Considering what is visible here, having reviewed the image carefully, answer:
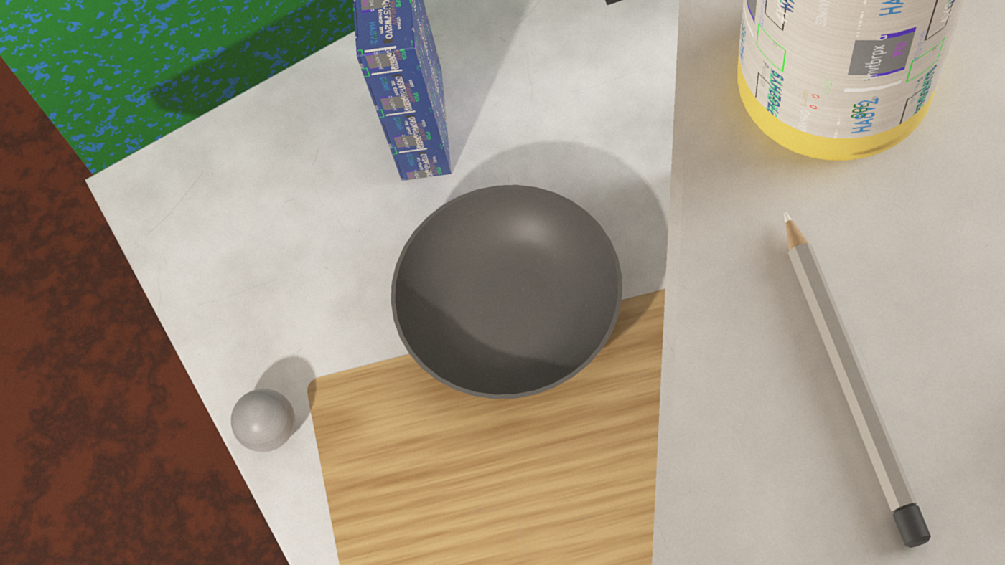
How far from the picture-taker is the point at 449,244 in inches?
40.88

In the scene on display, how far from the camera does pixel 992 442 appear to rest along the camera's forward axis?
43.3 cm

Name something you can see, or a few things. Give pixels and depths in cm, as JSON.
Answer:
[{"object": "box", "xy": [404, 83], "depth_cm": 96.0}, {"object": "pencil", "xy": [856, 390], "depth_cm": 43.6}]

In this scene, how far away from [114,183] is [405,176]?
0.740 feet

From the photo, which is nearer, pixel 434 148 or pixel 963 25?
pixel 963 25

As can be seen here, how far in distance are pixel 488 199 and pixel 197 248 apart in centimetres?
22.3

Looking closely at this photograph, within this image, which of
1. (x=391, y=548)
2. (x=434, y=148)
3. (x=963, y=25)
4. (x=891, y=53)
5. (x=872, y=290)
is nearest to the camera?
(x=891, y=53)

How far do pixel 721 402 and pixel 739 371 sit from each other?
12 millimetres

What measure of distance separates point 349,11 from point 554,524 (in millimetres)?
570

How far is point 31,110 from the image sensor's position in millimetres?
1956

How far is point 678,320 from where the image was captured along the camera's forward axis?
458 millimetres

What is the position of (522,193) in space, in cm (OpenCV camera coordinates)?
(1.4, -6.3, 102.7)

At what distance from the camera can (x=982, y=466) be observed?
1.412ft

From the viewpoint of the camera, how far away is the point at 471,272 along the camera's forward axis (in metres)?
1.043

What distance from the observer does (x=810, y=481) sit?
43.4 centimetres

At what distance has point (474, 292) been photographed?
1037 millimetres

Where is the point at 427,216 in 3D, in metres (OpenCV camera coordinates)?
(-0.055, -0.049, 1.070)

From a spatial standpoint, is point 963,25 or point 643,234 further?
point 643,234
